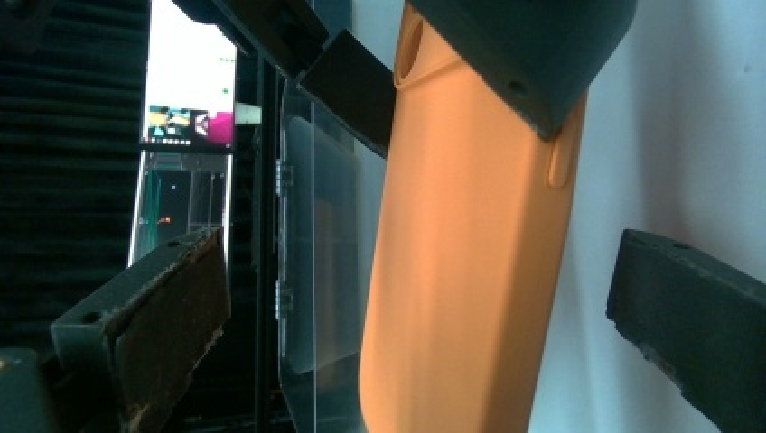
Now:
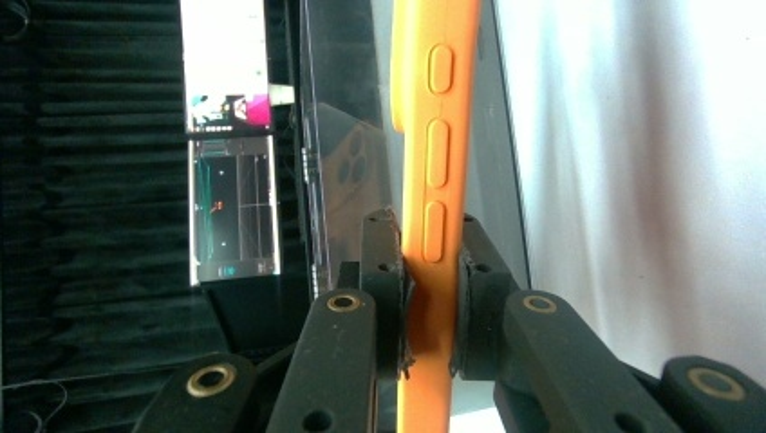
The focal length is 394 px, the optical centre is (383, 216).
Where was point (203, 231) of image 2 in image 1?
[145, 246]
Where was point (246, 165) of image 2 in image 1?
[201, 182]
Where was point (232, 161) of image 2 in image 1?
[186, 176]
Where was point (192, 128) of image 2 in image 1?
[147, 139]
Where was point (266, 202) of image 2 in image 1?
[218, 222]
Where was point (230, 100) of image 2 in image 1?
[192, 114]
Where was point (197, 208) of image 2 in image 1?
[142, 222]
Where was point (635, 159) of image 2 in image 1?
[624, 183]
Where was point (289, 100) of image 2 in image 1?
[255, 121]
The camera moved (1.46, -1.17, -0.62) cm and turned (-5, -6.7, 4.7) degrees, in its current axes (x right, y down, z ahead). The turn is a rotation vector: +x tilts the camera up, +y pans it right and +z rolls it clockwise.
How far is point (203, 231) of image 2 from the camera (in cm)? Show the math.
Same point in image 1: (145, 246)
Lens distortion: small
With the camera's turn undone = (145, 246) rotated by (5, 6.7, -4.7) degrees = (206, 227)
Disparity in y = 227 - 231 = -4 px, too small to triangulate
Estimated depth ≈ 158.3 cm
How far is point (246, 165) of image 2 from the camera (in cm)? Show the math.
Same point in image 1: (201, 182)
Lens distortion: small
With the camera's turn undone = (201, 182) rotated by (5, 6.7, -4.7) degrees = (249, 162)
Disparity in x = 249 - 246 = 3 px, too small to triangulate
Estimated depth ≈ 163.1 cm
